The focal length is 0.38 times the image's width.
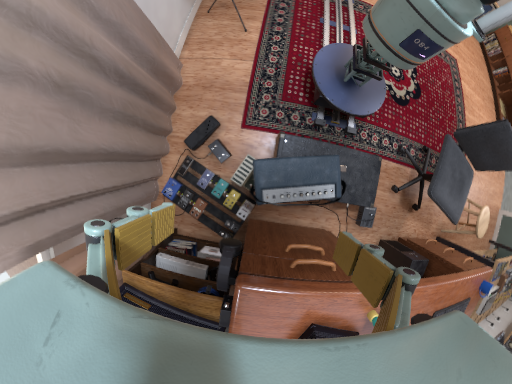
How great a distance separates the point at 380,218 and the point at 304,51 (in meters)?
1.35

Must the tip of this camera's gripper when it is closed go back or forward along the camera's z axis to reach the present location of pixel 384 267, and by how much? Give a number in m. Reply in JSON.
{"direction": "back", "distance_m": 0.085}

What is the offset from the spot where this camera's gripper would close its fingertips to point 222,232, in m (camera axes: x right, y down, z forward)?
(-0.208, 0.208, 0.980)

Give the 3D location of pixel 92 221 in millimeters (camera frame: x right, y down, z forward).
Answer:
(-108, 20, 96)

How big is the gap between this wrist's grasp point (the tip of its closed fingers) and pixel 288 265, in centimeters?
51.2

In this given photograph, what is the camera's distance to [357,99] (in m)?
0.91

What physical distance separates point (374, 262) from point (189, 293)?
729 millimetres

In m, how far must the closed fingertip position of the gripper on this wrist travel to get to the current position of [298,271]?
0.49

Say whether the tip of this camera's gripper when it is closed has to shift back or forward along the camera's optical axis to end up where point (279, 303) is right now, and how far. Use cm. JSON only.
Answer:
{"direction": "forward", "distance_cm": 29.4}

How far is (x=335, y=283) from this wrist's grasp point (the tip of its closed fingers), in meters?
0.49

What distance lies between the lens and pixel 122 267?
105 millimetres

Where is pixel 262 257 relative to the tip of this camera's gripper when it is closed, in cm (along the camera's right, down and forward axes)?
(2.3, 19.6, 48.8)

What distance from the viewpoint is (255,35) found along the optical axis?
1.10 m

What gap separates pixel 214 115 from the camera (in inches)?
46.74

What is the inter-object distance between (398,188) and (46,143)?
1.84 m

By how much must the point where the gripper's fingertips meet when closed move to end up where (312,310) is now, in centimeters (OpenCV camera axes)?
(16.9, 31.3, 29.8)

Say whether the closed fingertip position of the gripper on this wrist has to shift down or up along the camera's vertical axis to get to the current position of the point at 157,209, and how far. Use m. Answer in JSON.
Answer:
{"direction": "up", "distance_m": 0.027}

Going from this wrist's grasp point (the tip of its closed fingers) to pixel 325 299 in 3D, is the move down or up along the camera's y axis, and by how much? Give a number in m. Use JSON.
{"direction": "down", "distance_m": 0.273}

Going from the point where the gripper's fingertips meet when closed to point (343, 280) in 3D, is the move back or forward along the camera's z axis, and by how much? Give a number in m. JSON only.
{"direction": "forward", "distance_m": 0.369}

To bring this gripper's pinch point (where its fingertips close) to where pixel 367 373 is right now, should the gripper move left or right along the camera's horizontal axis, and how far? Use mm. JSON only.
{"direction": "right", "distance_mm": 17}
